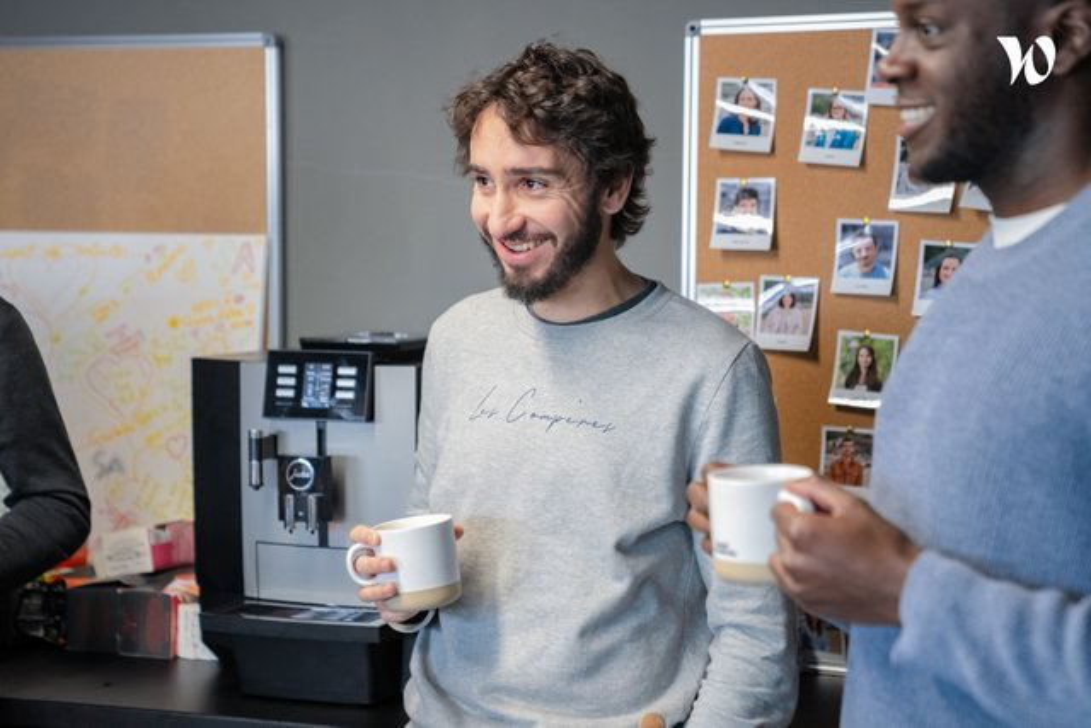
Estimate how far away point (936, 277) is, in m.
2.322
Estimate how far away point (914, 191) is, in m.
2.326
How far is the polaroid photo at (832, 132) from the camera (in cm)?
235.5
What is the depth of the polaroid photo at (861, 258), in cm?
234.8
